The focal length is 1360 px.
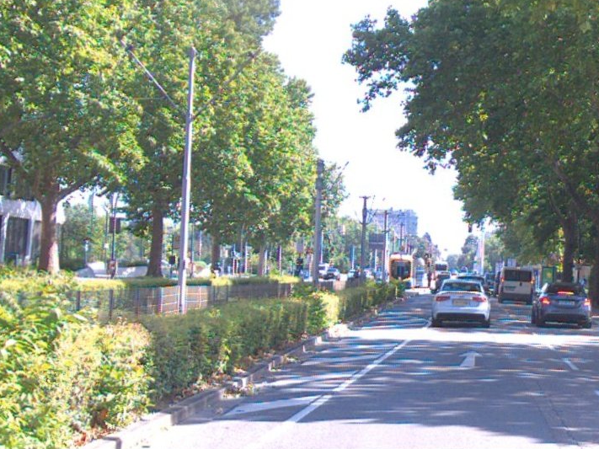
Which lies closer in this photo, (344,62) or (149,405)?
(149,405)

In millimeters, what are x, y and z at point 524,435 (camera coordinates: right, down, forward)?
(2300, 2079, 13822)

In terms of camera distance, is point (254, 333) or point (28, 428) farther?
point (254, 333)

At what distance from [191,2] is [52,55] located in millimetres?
27413

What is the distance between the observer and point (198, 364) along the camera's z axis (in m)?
17.1

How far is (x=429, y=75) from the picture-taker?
4950cm

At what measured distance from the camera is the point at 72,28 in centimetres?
5267

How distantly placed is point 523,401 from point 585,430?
3530mm

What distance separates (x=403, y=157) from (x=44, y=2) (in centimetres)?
1453

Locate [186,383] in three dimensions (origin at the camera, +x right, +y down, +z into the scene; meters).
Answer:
(-1.30, 1.78, 16.25)

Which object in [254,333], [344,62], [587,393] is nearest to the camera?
[587,393]

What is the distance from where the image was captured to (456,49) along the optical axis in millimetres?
49568

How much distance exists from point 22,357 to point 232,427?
549cm

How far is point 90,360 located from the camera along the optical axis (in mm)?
11871

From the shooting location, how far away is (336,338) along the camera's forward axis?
3477cm

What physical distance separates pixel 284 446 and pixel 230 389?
5.55 m

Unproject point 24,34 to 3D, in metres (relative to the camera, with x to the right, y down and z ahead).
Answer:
(-9.48, -6.29, 49.71)

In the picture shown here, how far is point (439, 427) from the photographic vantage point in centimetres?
1464

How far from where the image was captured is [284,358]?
25769mm

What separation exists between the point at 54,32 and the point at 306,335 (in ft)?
79.3

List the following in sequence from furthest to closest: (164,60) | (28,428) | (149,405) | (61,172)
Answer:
(164,60), (61,172), (149,405), (28,428)

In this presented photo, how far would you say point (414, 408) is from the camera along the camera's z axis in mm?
16755

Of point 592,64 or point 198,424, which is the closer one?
point 198,424
